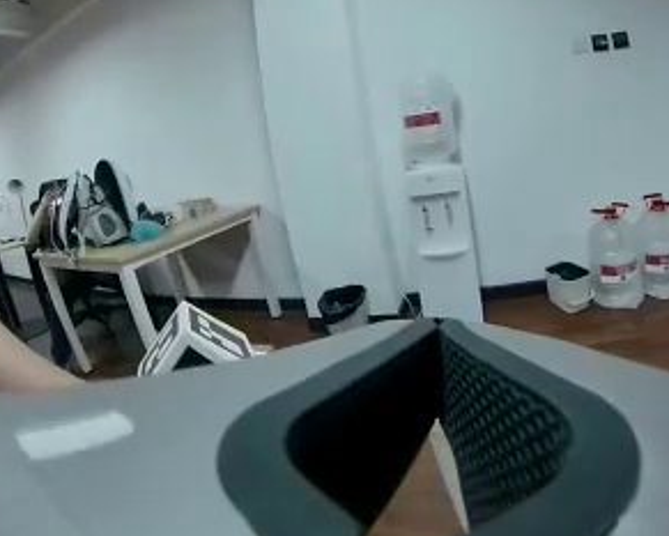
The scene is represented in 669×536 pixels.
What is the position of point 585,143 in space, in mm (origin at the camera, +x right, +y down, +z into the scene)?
(1268, -575, 1384)

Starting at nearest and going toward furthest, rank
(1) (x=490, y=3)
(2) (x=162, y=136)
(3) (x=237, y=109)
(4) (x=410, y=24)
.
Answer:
(1) (x=490, y=3) → (4) (x=410, y=24) → (3) (x=237, y=109) → (2) (x=162, y=136)

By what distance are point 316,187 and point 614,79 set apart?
1697mm

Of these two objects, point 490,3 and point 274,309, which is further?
point 274,309

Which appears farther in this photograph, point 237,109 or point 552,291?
point 237,109

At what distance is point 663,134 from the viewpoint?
118.1 cm

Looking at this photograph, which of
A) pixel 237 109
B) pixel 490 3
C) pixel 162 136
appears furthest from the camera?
pixel 162 136

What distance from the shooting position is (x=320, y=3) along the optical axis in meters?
1.438

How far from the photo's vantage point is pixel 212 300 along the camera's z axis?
277.7 centimetres

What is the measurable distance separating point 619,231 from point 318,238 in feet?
5.131

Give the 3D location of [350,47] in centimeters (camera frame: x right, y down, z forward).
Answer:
(2.7, -105.9, 148.5)

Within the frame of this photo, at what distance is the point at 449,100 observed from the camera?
1463mm

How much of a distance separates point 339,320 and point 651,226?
163.0cm

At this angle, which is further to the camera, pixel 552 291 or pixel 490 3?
pixel 552 291

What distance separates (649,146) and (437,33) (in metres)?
1.330

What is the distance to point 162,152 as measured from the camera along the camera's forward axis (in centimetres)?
245.8

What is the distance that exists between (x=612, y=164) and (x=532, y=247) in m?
0.643

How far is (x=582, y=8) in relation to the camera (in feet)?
3.571

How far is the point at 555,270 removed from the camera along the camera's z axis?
166.3 cm

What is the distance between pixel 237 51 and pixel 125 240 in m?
1.263

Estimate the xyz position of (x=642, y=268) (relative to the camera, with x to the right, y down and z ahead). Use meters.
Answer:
(1.509, 0.115, 1.350)

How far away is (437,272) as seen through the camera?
5.532ft

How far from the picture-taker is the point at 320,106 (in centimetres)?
164.4
